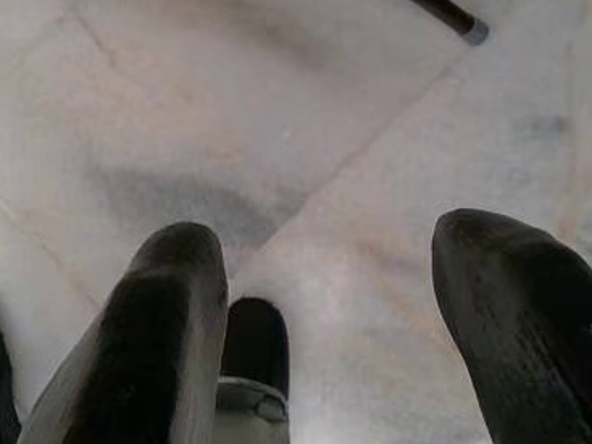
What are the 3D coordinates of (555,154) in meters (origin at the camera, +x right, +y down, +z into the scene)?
(0.258, -0.068, 0.654)

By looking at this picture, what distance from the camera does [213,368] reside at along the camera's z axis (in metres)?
0.085

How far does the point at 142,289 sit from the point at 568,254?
0.050 m

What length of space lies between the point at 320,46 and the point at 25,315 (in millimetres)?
397

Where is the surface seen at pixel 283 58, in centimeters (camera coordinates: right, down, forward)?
(-1.4, -16.6, 65.1)

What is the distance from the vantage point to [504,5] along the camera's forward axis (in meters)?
0.658

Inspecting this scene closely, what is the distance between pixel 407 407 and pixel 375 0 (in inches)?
15.88

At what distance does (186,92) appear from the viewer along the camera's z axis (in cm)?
64.7

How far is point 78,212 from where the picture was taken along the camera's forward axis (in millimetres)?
637

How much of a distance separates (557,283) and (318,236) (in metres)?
0.570

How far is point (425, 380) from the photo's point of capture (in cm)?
63.8

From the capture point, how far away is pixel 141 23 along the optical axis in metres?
0.649

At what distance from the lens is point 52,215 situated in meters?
0.636

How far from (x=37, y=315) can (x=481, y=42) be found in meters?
0.520

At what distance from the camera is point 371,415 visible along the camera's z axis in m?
0.634

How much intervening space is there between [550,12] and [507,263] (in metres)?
0.664

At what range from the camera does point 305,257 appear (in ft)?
2.103

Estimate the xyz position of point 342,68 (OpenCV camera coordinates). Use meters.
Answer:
(0.047, -0.156, 0.652)
